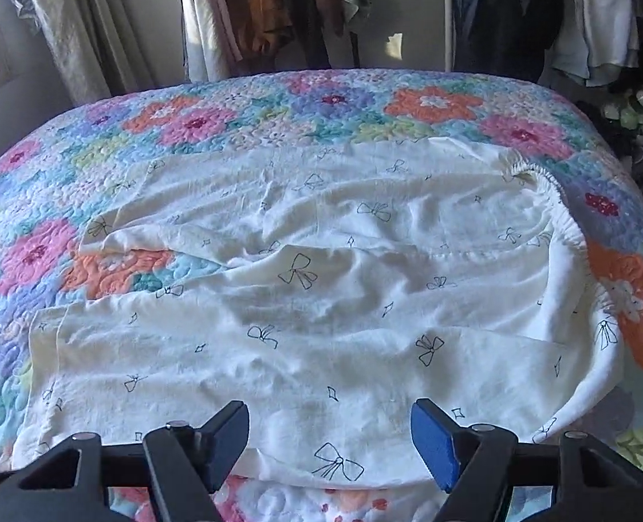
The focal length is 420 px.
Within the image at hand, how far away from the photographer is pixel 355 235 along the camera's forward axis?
1.526 feet

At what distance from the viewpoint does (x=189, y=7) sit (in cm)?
106.7

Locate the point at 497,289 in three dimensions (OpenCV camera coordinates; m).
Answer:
(0.167, 0.025, 0.383)

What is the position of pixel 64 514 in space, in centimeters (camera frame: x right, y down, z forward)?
(-4.1, 3.9, 5.0)

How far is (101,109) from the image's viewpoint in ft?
3.359

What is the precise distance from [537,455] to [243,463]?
0.876 feet

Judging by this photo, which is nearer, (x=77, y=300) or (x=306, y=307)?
(x=306, y=307)

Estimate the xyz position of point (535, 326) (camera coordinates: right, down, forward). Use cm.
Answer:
(17.8, 5.1, 32.2)

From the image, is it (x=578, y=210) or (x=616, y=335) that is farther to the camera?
(x=578, y=210)

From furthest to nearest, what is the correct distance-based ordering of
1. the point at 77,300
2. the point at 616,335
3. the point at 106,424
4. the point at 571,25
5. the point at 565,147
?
the point at 571,25, the point at 565,147, the point at 77,300, the point at 106,424, the point at 616,335

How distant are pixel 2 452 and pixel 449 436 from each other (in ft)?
1.475

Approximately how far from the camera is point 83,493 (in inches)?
2.33

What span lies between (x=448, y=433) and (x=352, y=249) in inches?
13.12

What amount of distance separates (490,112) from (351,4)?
0.629m

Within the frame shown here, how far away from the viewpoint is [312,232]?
1.614ft

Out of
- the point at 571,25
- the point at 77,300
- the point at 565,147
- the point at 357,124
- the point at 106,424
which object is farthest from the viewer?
the point at 571,25

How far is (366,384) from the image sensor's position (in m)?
0.330

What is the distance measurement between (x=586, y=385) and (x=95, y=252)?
557mm

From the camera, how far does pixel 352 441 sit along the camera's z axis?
301 millimetres

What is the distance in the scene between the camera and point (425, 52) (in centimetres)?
139.1

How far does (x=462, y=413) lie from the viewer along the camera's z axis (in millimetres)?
304

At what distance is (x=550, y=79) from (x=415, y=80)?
2.223 ft

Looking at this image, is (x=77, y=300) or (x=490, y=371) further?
(x=77, y=300)
